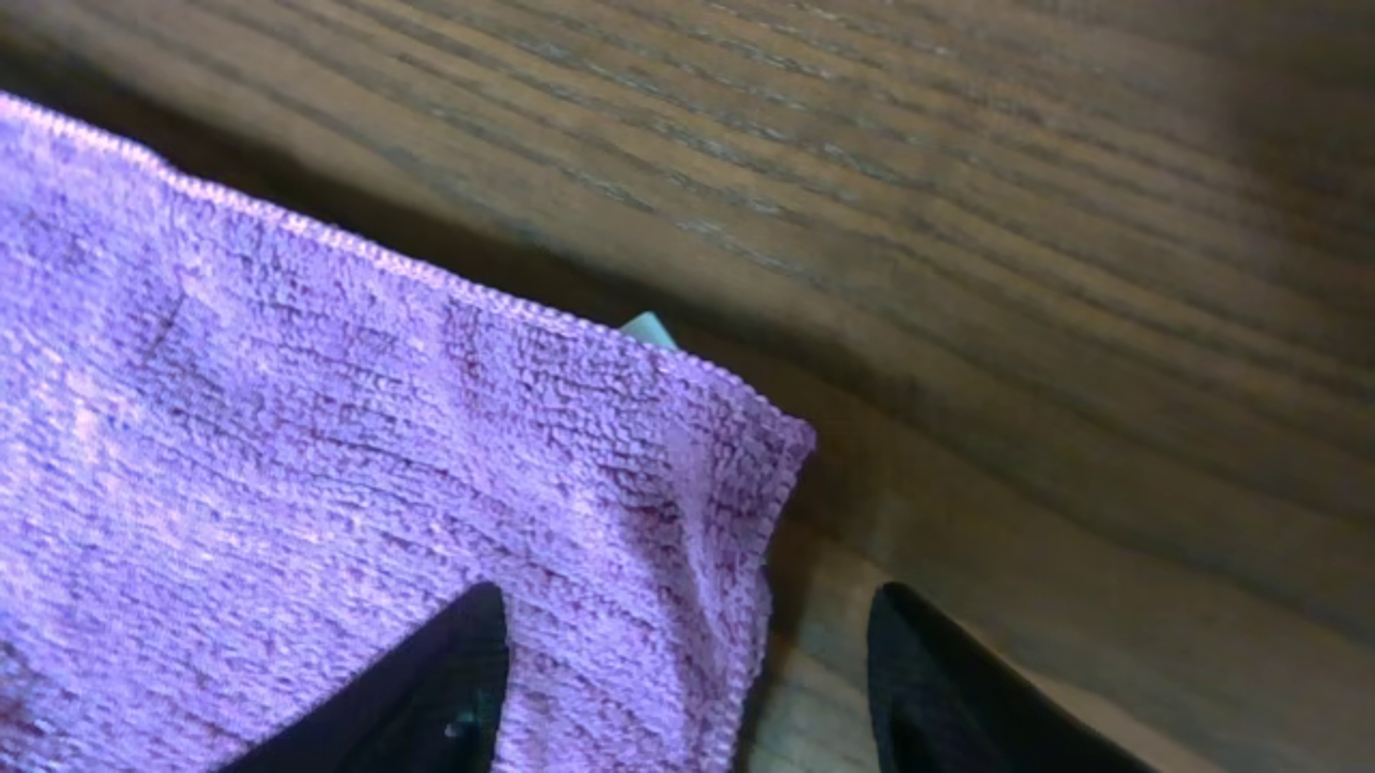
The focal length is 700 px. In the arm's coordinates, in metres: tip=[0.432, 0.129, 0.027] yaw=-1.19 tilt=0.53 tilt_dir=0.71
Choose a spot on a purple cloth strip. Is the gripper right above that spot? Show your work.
Purple cloth strip: at (323, 436)
Spot straight below the gripper: (704, 603)
Offset right in the picture ≈ -0.073 m
Offset up in the picture ≈ 0.027 m
Picture right, in the arm's axes = (cos(yaw), sin(yaw)) = (cos(-1.19), sin(-1.19)) = (0.372, -0.928)
Picture up, in the arm's axes = (-sin(yaw), cos(yaw)) = (0.928, 0.372)
Move = offset right × picture right + offset up × picture up = -0.073 × (0.372, -0.928) + 0.027 × (0.928, 0.372) = (-0.002, 0.078) m
New position = tip + move = (0.432, 0.129) + (-0.002, 0.078) = (0.430, 0.207) m
Distance to move = √((-0.002)² + 0.078²) = 0.078 m
Lined up (within 0.02 m)? 0.078 ≥ 0.02, so no
